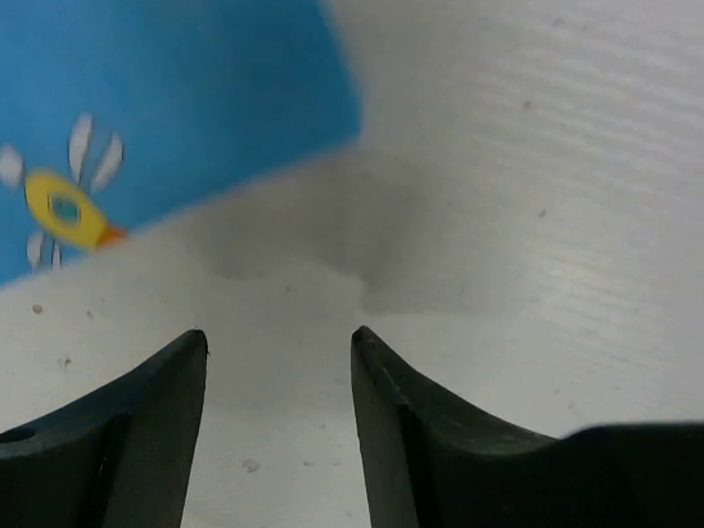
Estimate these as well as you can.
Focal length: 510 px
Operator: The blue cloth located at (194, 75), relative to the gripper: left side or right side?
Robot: left
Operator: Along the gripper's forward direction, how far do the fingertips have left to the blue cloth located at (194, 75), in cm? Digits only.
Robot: 4.1
